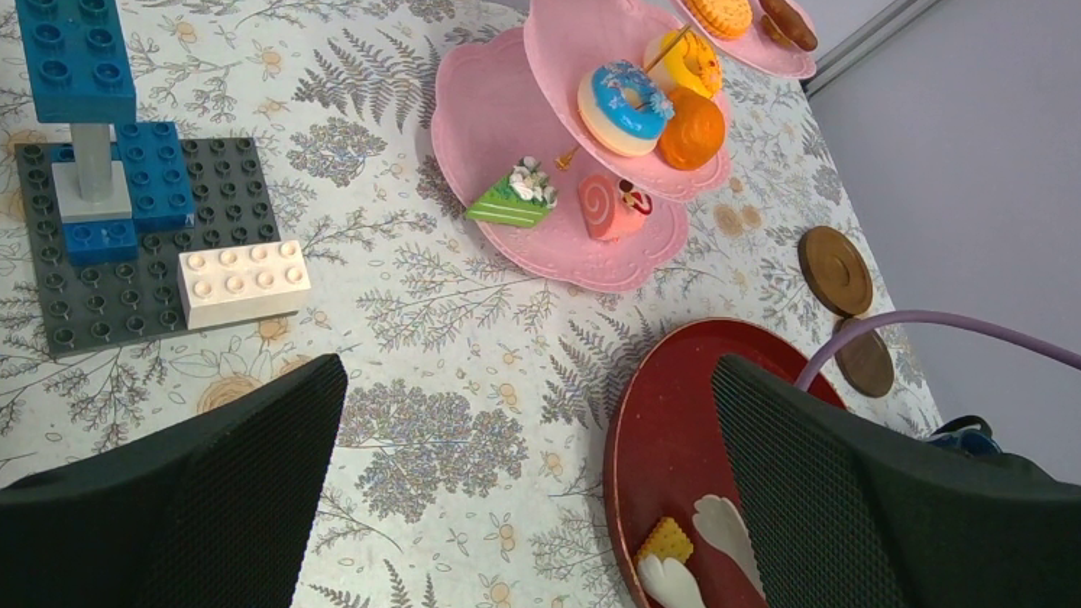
If you set aside whichever of the brick model and the pink roll is farther from the camera, is the brick model what remains?
Answer: yes
If the brick model were picked up and set down right beside the pink roll, would it have moved mostly away from the camera or toward the camera?
Answer: away from the camera
After applying np.flipud to the image, which would appear higher, the orange cake or the round biscuit at 718,2?
Answer: the orange cake
Facing the camera, which way do I nudge the brick model so it gets nearer the square yellow biscuit at 664,540, my right or left?
Answer: left
If a horizontal line swept down the image from its top edge, which would it touch first, the round biscuit at 718,2 or the pink roll?
Answer: the round biscuit
